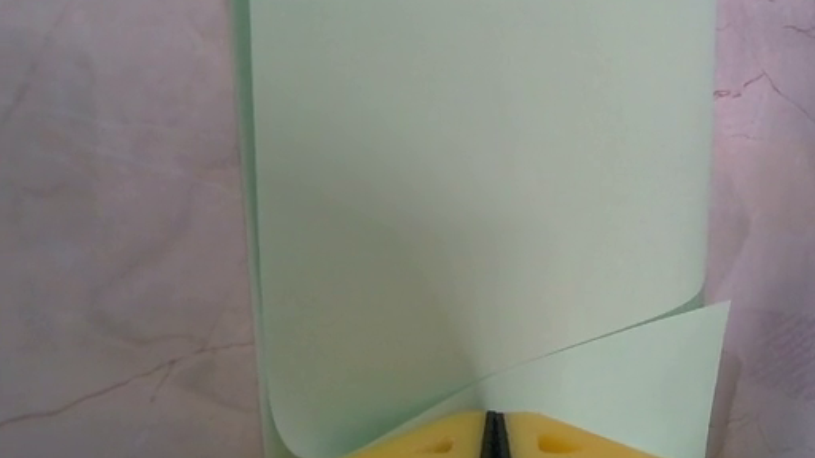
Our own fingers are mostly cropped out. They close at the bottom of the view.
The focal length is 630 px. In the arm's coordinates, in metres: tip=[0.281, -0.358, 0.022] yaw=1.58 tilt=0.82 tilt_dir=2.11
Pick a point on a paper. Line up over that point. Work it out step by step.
Paper: pixel (475, 97)
Going straight down, the gripper lands at: (474, 434)
Offset right in the picture: about 0.000 m
Offset up in the picture: about 0.051 m
Picture right, in the arm's axes = (cos(yaw), sin(yaw)) = (cos(1.58), sin(1.58)) = (-0.009, 1.000)
Picture up, in the arm's axes = (-sin(yaw), cos(yaw)) = (-1.000, -0.009)
Move = offset right * picture right + offset up * picture up = 0.000 * (-0.009, 1.000) + 0.051 * (-1.000, -0.009) = (-0.051, 0.000) m
Target = tip + move = (0.281, -0.358) + (-0.051, 0.000) = (0.230, -0.358) m
Length of the move = sqrt((-0.051)^2 + 0.000^2) = 0.051 m
Already lined up (within 0.02 m)? 0.051 >= 0.02, so no
